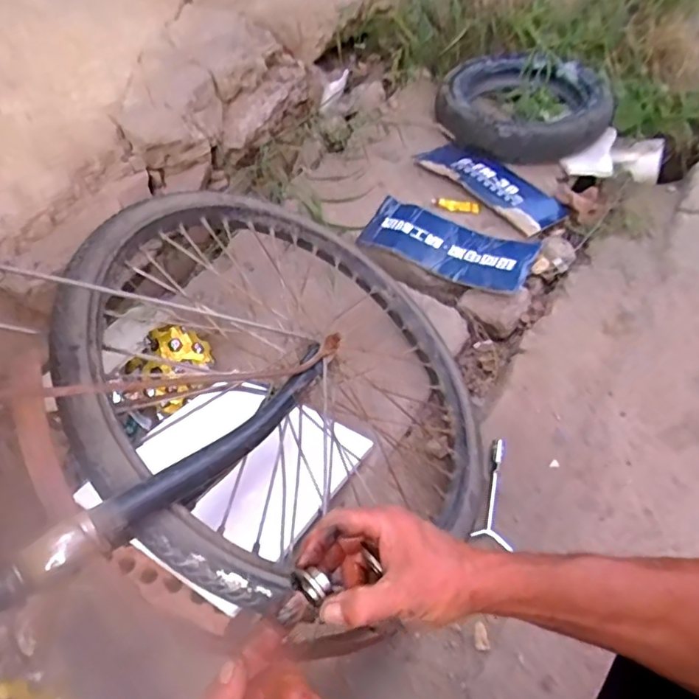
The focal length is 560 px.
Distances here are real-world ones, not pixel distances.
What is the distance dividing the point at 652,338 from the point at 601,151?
0.473 metres

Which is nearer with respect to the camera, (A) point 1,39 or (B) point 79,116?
(B) point 79,116

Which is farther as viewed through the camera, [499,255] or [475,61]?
[475,61]

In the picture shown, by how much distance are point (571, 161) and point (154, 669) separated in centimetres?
118.6

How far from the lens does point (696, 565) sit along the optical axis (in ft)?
1.253

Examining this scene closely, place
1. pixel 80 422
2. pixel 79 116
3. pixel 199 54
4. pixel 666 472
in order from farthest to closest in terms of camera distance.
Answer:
1. pixel 199 54
2. pixel 79 116
3. pixel 666 472
4. pixel 80 422

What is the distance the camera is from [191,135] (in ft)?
3.391

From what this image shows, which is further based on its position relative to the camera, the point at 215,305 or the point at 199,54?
the point at 199,54

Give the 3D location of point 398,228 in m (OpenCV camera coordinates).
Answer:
(0.093, -0.228, 1.065)

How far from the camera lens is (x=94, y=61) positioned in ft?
3.610

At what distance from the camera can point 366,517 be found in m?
0.418

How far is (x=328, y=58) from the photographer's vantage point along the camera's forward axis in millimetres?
1444

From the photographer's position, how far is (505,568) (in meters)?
0.391

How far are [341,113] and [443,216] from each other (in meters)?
0.401

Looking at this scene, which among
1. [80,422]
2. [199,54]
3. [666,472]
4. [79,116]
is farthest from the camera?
[199,54]

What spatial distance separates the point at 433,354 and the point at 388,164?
1.809 ft

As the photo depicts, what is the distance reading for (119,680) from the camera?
2.147 ft

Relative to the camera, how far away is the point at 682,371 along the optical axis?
89.3 centimetres

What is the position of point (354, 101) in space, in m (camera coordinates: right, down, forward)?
(0.012, -0.600, 1.363)

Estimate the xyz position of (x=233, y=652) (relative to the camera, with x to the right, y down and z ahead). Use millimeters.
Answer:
(-136, 354, 659)

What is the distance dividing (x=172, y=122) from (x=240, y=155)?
0.579 ft

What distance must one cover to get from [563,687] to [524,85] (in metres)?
1.189

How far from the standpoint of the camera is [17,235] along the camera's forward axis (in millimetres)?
884
